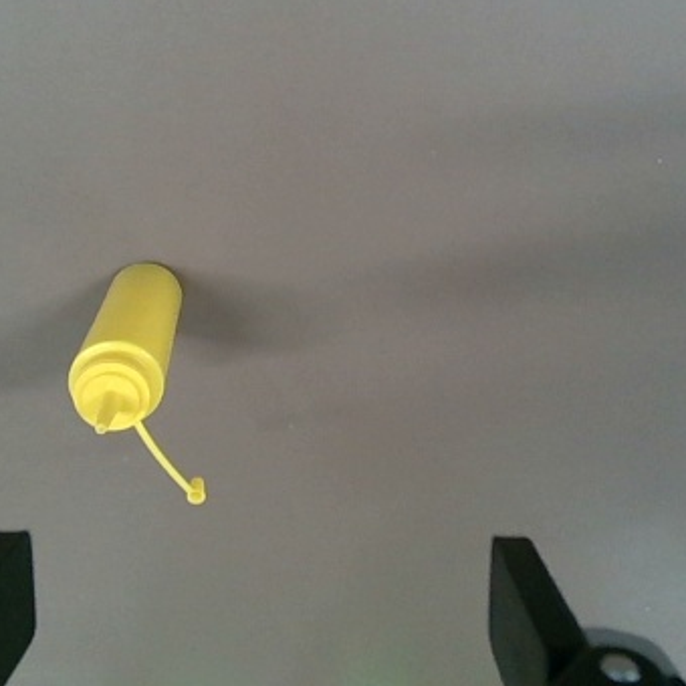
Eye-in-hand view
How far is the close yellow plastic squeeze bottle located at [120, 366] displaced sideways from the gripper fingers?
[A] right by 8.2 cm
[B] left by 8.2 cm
B
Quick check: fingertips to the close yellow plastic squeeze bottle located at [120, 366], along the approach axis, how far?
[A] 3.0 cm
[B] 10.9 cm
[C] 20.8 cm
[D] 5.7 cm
C
